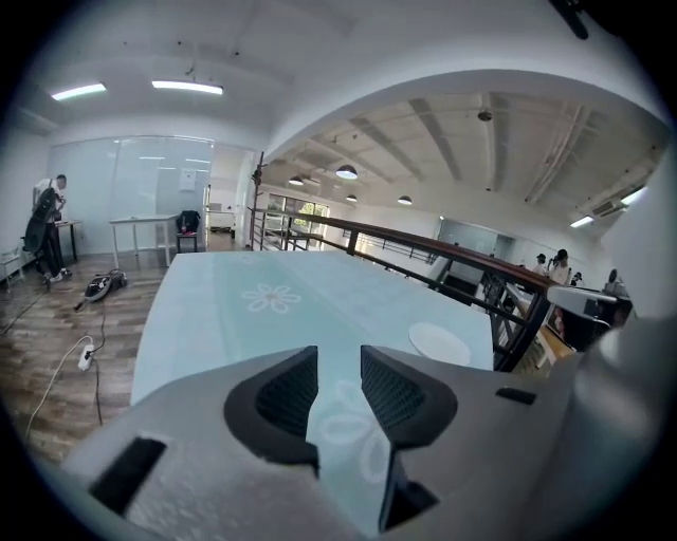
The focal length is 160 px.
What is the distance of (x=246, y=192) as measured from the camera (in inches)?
132.62

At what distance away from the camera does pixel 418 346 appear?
0.313m

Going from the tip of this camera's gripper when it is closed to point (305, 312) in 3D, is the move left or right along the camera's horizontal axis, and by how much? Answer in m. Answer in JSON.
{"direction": "left", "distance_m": 0.089}

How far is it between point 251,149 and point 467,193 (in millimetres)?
6747

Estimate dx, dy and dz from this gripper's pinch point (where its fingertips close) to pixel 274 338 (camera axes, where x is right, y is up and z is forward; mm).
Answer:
(-128, -78, 167)

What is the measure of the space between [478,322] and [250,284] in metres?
0.806

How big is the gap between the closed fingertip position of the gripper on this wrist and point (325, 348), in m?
0.200

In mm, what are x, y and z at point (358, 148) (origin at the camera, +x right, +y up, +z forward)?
(650, 3929, 4451)

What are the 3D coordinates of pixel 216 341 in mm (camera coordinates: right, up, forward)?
(-214, -128, 228)

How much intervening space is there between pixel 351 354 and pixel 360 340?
4.7cm

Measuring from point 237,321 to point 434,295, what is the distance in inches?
29.60

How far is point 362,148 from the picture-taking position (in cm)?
441.6

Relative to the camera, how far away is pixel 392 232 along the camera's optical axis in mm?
1013

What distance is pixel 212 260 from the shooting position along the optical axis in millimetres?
560

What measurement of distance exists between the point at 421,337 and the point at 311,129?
8.061 feet

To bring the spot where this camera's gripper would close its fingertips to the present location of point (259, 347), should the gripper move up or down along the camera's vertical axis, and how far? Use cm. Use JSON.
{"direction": "down", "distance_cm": 8.4}

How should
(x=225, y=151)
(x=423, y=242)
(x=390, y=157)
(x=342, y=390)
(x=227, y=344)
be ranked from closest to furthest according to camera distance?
(x=342, y=390), (x=227, y=344), (x=423, y=242), (x=225, y=151), (x=390, y=157)

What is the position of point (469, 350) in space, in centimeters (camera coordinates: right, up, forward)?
(31.7, -19.7, 29.8)

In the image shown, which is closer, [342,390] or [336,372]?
[342,390]

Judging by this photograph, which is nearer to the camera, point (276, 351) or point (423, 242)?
point (276, 351)

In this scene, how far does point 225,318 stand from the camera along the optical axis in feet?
0.954

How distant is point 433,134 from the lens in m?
2.868

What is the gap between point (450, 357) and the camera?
28.1 cm

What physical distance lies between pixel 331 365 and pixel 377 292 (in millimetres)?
383

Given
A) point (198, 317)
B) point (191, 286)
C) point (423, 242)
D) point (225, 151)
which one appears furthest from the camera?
point (225, 151)

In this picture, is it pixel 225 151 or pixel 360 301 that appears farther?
pixel 225 151

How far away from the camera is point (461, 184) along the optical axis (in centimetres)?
451.1
